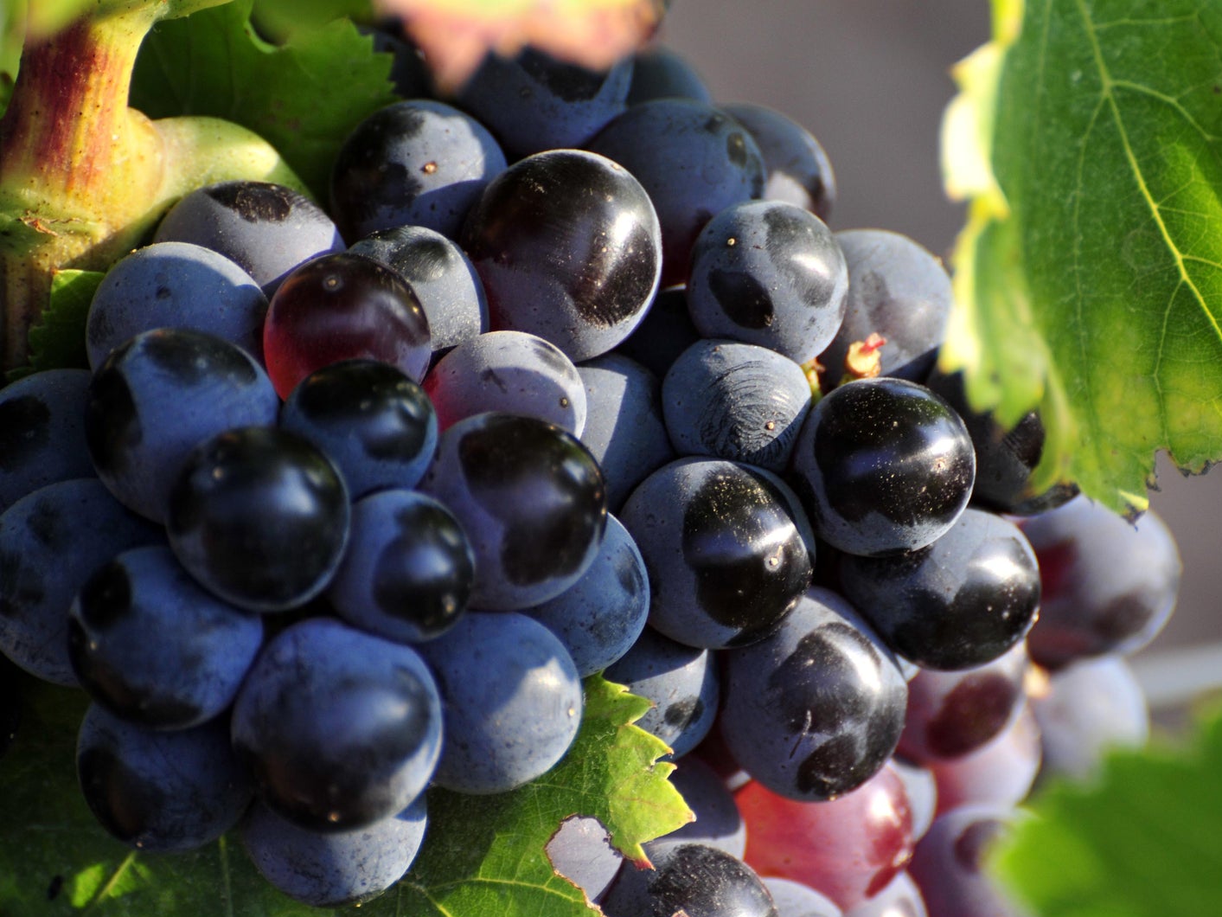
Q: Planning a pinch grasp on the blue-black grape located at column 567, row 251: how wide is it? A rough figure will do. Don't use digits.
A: Fifteen millimetres
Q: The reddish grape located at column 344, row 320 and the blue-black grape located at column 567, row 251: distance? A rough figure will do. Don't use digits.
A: Twenty-one millimetres
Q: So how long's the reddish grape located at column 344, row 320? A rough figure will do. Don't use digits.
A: Twelve millimetres
